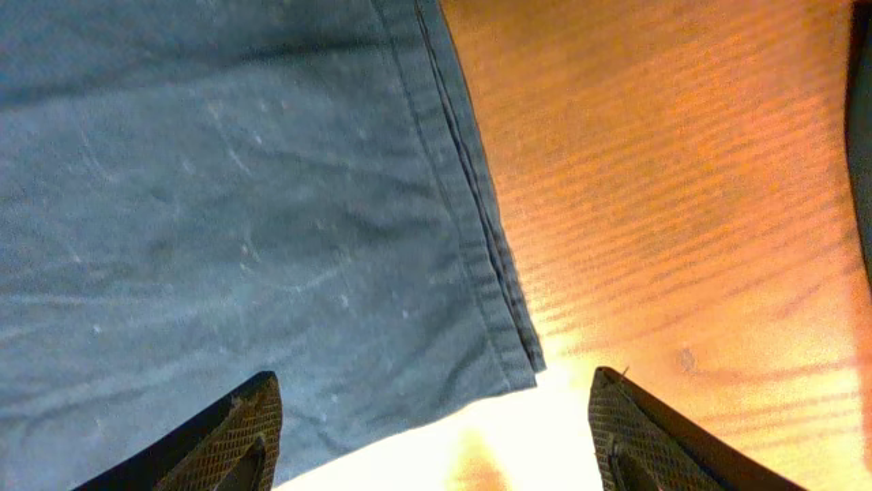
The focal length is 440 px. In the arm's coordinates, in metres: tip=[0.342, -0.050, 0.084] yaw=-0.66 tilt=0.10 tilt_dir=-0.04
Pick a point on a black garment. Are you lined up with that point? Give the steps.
Black garment: pixel (250, 220)
Spot straight below the gripper: (415, 246)
Error right in the picture ~ -0.065 m
Error up in the picture ~ 0.012 m
Picture right, in the arm's axes = (cos(yaw), sin(yaw)) = (cos(-0.66), sin(-0.66)) = (0.790, -0.613)
Picture up, in the arm's axes = (-sin(yaw), cos(yaw)) = (0.613, 0.790)
Move = error right * picture right + error up * picture up = -0.065 * (0.790, -0.613) + 0.012 * (0.613, 0.790) = (-0.044, 0.049) m
New position = tip + move = (0.342, -0.050) + (-0.044, 0.049) = (0.298, -0.001) m
Distance to move = sqrt((-0.044)**2 + 0.049**2) = 0.066 m
Lined up (within 0.02 m)? 0.066 >= 0.02, so no
